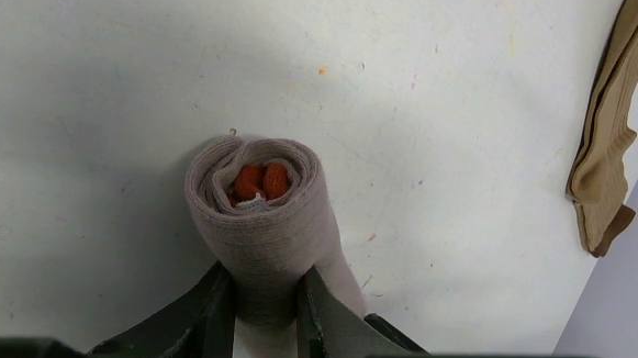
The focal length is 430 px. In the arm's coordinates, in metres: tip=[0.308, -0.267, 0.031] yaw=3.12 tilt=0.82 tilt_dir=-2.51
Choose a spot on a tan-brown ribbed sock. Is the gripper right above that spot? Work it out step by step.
Tan-brown ribbed sock: pixel (597, 187)
Going straight down, the gripper lands at: (233, 246)
Error right in the image: about 0.377 m
Error up in the image: about -0.053 m (as if seen from straight overhead; perspective puts the point's pixel above the landing spot)
Image right, in the arm's axes = (cos(yaw), sin(yaw)) = (cos(3.12), sin(3.12)) = (-1.000, 0.022)
Image up, in the arm's axes = (-sin(yaw), cos(yaw)) = (-0.022, -1.000)
Move = error right * image right + error up * image up = 0.377 * (-1.000, 0.022) + (-0.053) * (-0.022, -1.000) = (-0.376, 0.061) m
Target = tip + move = (0.308, -0.267) + (-0.376, 0.061) = (-0.068, -0.206) m
Distance to move = sqrt((-0.376)^2 + 0.061^2) = 0.381 m
Lined up (within 0.02 m)? 0.381 >= 0.02, so no
